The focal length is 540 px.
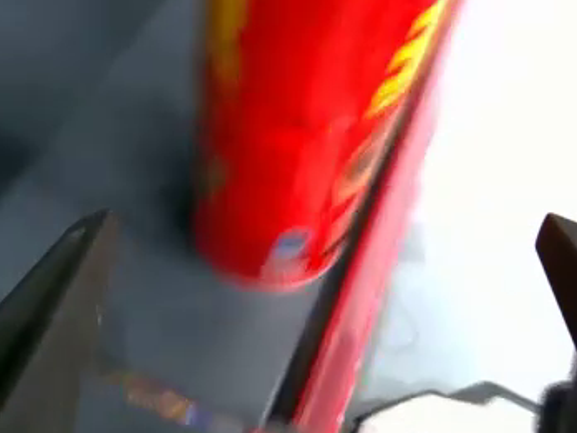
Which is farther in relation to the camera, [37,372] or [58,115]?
[58,115]

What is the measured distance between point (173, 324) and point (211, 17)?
11.6 cm

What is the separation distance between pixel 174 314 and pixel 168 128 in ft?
0.303

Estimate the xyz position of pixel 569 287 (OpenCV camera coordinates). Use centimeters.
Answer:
(5.9, 1.5, 11.3)

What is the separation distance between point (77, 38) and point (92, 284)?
8.22 inches

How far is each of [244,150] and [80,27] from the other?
0.559 ft

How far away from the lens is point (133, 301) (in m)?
0.207

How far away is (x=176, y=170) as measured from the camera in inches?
9.59

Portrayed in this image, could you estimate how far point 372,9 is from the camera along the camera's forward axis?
0.384ft

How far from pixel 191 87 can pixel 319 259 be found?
113mm

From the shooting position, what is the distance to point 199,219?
0.210m

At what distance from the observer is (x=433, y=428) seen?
943mm

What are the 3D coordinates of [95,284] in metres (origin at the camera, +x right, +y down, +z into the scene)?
(-0.038, 0.014, 0.107)

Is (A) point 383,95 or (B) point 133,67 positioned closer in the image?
(A) point 383,95

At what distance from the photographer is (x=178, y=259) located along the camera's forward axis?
22.0 cm

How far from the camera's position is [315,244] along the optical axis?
0.203m

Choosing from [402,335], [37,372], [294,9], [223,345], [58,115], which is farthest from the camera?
[402,335]

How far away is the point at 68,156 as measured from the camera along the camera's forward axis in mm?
238

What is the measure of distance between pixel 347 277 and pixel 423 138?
0.103 meters

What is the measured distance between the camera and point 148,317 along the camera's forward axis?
0.204 meters

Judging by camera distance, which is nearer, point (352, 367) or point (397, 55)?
point (397, 55)

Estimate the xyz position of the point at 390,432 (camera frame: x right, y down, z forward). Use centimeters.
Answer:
(17.8, 37.6, 92.0)

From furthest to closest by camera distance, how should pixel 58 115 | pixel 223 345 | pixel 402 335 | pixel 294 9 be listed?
pixel 402 335
pixel 58 115
pixel 223 345
pixel 294 9
